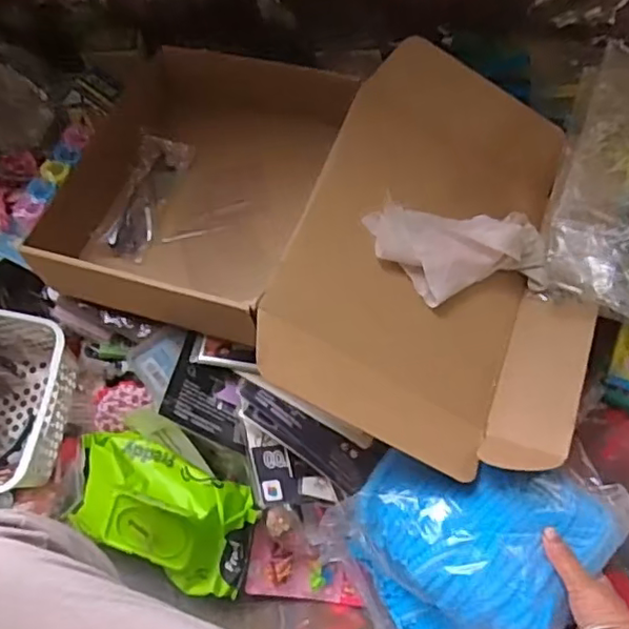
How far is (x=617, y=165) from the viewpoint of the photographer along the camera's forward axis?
0.714 meters

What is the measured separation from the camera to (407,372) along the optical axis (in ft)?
2.003

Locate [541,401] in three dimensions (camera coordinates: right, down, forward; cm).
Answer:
(22.8, 8.7, 62.7)

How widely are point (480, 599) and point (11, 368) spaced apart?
58.9 cm

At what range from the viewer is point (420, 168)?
681 millimetres

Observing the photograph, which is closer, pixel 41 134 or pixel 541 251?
pixel 541 251

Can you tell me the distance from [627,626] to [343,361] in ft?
1.021

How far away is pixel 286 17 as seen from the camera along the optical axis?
35.01 inches

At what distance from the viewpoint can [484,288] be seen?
2.201 feet

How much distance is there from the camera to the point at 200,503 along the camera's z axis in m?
0.642

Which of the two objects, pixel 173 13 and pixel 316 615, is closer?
pixel 316 615

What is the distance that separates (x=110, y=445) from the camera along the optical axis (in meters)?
0.675

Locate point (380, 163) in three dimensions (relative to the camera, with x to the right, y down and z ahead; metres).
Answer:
(0.069, -0.159, 0.658)

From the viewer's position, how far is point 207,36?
898 millimetres

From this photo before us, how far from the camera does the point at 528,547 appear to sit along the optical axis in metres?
0.561

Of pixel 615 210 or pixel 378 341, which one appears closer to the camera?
pixel 378 341

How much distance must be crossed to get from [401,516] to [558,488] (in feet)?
0.505

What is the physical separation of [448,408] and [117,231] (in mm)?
409

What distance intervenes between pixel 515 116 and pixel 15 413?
2.255ft

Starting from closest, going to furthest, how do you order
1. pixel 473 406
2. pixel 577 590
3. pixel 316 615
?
pixel 577 590 → pixel 473 406 → pixel 316 615

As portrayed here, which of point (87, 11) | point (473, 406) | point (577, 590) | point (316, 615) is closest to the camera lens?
point (577, 590)

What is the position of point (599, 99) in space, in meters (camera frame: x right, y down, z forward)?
(0.320, -0.242, 0.700)

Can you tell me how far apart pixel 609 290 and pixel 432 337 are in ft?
0.684
